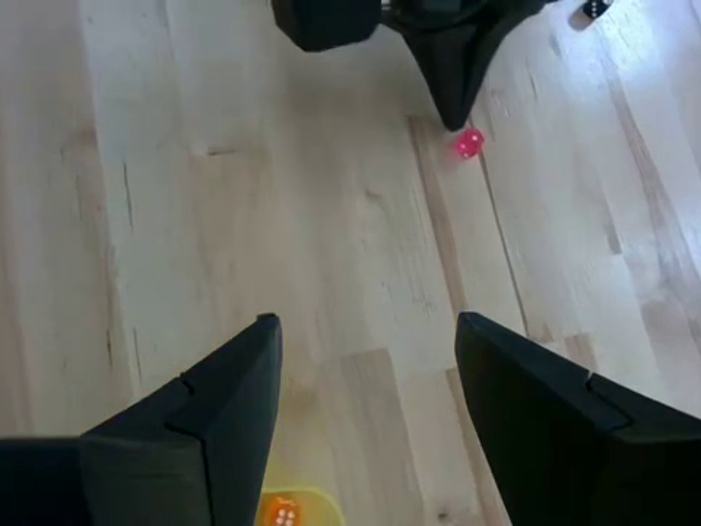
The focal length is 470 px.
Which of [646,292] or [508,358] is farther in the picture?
[646,292]

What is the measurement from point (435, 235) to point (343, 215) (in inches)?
2.26

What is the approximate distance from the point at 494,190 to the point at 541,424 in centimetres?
24.9

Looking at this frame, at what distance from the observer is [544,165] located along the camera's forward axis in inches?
12.50

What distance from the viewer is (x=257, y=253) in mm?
258

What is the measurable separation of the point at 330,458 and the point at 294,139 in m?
0.18

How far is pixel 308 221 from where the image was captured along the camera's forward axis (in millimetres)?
269

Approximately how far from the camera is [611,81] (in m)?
0.35

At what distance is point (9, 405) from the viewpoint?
21.5cm

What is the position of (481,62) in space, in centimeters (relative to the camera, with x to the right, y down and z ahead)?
(7.2, -11.1, 26.3)

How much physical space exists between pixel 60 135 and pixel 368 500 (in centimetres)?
25.0

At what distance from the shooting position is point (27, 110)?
0.790ft

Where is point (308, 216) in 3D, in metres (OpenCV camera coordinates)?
(-0.024, -0.026, 0.269)

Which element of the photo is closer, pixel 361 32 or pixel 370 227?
pixel 361 32

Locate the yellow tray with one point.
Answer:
(284, 509)

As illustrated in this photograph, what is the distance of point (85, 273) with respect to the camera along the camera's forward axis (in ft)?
0.77

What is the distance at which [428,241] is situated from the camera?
0.28m

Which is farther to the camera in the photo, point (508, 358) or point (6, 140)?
point (6, 140)
